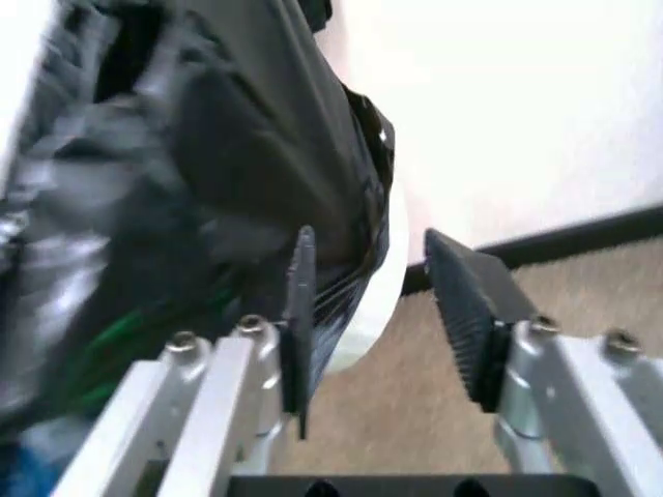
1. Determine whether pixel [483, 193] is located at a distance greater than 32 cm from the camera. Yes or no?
Yes.
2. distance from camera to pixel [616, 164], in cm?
49.0 cm.
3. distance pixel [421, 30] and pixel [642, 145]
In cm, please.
35.2 cm.
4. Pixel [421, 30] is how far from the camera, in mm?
411 mm.
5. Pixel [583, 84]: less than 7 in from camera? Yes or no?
No.
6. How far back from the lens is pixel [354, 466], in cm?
51.0 cm.
